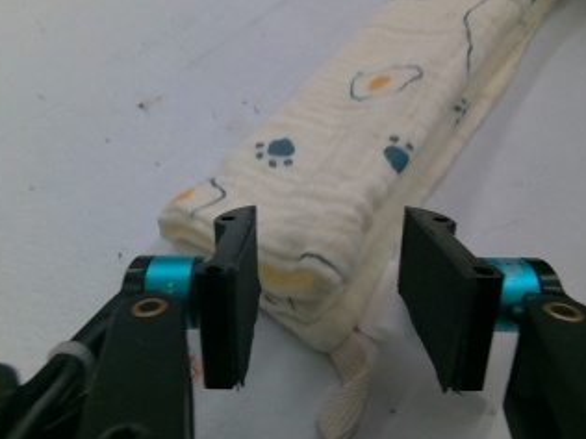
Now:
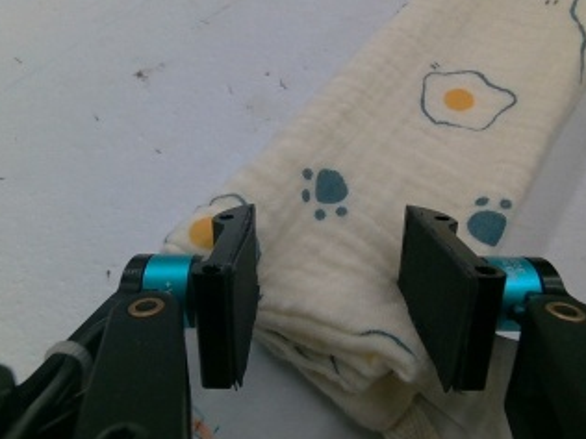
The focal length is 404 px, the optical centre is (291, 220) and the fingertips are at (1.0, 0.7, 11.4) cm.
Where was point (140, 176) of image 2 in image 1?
[143, 183]
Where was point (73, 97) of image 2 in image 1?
[87, 124]
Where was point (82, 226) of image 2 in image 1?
[98, 222]
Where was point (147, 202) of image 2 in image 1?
[150, 202]
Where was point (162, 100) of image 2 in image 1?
[160, 125]
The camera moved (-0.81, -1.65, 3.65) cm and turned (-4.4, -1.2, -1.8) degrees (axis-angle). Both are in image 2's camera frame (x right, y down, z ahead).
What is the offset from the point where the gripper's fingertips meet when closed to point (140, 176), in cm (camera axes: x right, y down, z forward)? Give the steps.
In image 1: (143, 183)
Lens distortion: small
Without the rotation = (143, 183) rotated by (4.4, 1.2, 1.8) degrees = (153, 147)
Parallax in y = 147 - 176 = -29 px
Pixels from centre = 147 - 220 = -73 px
Depth = (focal length · move down - pixels from centre · move ahead) / parallax = (404 · (-1.65) - (-73) · 3.65) / (-29) = (-666.6 - (-266.45)) / (-29) = -400.15 / (-29) = 13.8 cm
Right of the camera = (x - centre x) · depth / focal length = (140 - 291) · 13.8 / 404 = -5.2 cm
Down from the camera = (y - centre y) · depth / focal length = (176 - 220) · 13.8 / 404 = -1.5 cm
Offset = (right, down, depth) - fingertips = (-5.2, -1.5, 13.8) - (1.0, 0.7, 11.4) = (-6.2, -2.2, 2.4) cm
Between the fingers? no
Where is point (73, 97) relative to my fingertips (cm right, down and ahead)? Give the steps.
In image 1: (87, 124)
Lens distortion: small
Without the rotation = (87, 124) rotated by (4.4, 1.2, 1.8) degrees = (97, 85)
Parallax in x = 97 - 73 = 24 px
Pixels from centre = 97 - 291 = -194 px
Depth = (focal length · move right - pixels from centre · move ahead) / parallax = (404 · (-0.81) - (-194) · 3.65) / 24 = (-327.24 - (-708.1)) / 24 = 380.86 / 24 = 15.9 cm
Right of the camera = (x - centre x) · depth / focal length = (73 - 291) · 15.9 / 404 = -8.6 cm
Down from the camera = (y - centre y) · depth / focal length = (97 - 220) · 15.9 / 404 = -4.8 cm
Offset = (right, down, depth) - fingertips = (-8.6, -4.8, 15.9) - (1.0, 0.7, 11.4) = (-9.6, -5.5, 4.5) cm
Between the fingers? no
